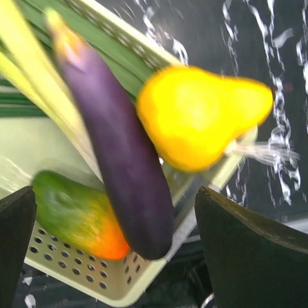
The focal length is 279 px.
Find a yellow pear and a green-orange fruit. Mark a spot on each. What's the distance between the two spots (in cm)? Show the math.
Yellow pear: pixel (196, 115), depth ≈ 16.8 cm
Green-orange fruit: pixel (80, 215), depth ≈ 26.4 cm
Gap across the image ≈ 11.5 cm
Depth gap = 26.4 - 16.8 = 9.6 cm
Total distance = √(gap across the image² + depth gap²) = √(11.5² + 9.6²) = 15.0 cm
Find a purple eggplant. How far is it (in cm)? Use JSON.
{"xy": [122, 148], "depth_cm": 19.7}
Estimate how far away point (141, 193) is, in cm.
20.2
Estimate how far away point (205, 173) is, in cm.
24.8
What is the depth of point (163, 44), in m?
0.28
